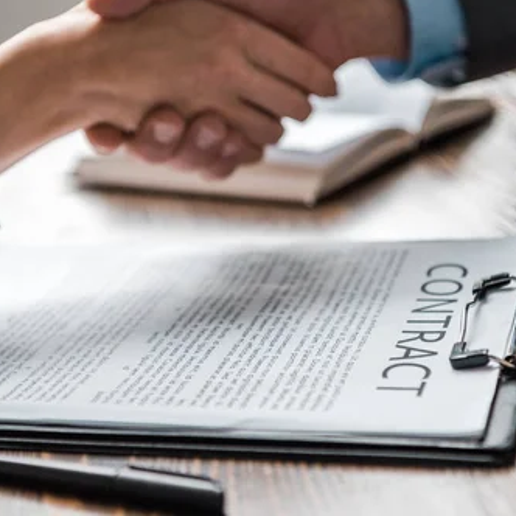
In camera coordinates, the open notebook at pixel (314, 142) has a depth of 96.6 cm.
Of the contract document at pixel (190, 344) and the black pen at pixel (86, 481), the one nearer the lens is the black pen.
The range from the camera to the light blue shirt cuff at pixel (425, 11) is 96.0 cm.
